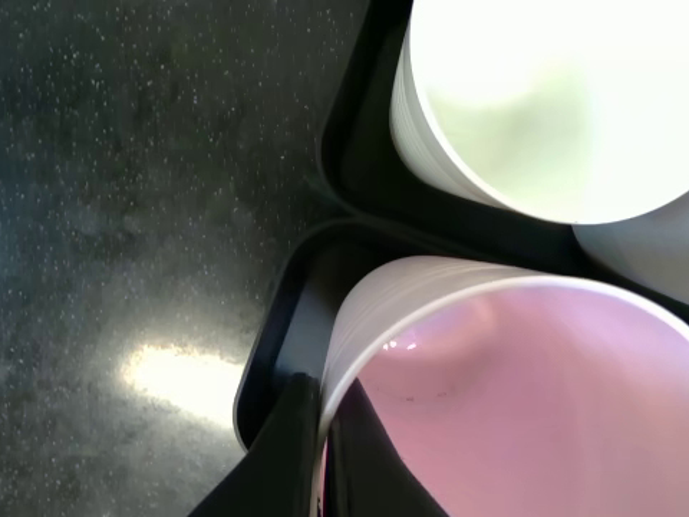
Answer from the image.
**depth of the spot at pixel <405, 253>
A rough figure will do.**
18 cm

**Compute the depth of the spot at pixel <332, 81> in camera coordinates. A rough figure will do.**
18 cm

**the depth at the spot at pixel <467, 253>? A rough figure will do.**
18 cm

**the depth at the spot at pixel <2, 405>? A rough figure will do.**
18 cm

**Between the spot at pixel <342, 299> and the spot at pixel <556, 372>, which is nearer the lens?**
the spot at pixel <556, 372>

